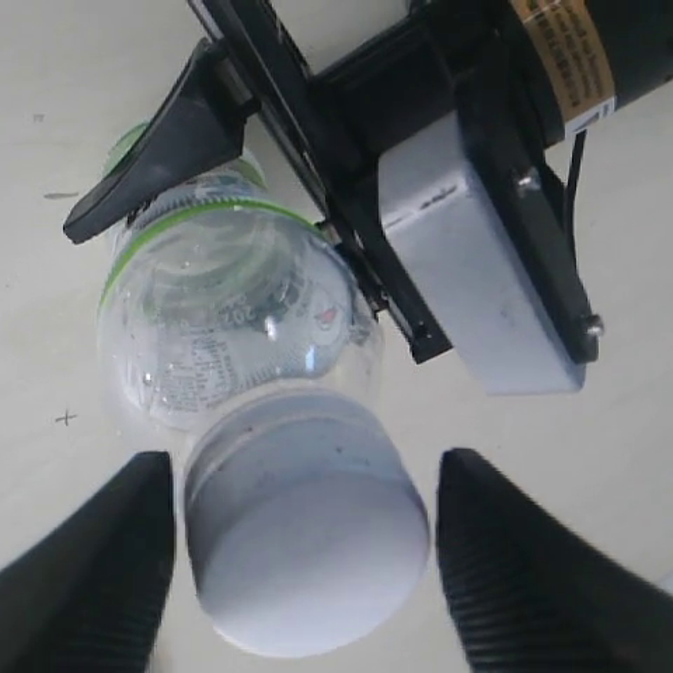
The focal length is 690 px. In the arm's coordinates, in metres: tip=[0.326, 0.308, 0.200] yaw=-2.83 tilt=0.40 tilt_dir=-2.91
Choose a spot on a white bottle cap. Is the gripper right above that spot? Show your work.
White bottle cap: pixel (310, 539)
Where the gripper would land: (310, 505)
Gap right in the picture: about -0.004 m
Gap up in the picture: about 0.000 m
Picture right, in the arm's axes = (cos(yaw), sin(yaw)) = (cos(-2.83), sin(-2.83)) = (-0.952, -0.307)
Picture up, in the arm's axes = (-sin(yaw), cos(yaw)) = (0.307, -0.952)
Move = gap right * picture right + gap up * picture up = -0.004 * (-0.952, -0.307) + 0.000 * (0.307, -0.952) = (0.004, 0.001) m
New position = tip + move = (0.326, 0.308) + (0.004, 0.001) = (0.330, 0.309) m
Distance to move = sqrt(0.004^2 + 0.001^2) = 0.004 m
Lined up (within 0.02 m)? 0.004 < 0.02, so yes
